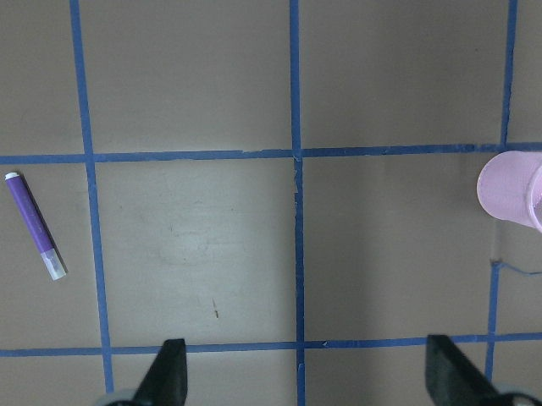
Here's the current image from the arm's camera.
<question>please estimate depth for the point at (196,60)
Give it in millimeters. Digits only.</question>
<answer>439</answer>
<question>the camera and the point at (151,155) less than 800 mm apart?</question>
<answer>yep</answer>
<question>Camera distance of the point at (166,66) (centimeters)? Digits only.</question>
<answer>44</answer>
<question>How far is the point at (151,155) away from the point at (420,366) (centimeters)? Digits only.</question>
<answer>42</answer>
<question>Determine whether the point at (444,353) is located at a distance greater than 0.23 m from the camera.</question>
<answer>nope</answer>
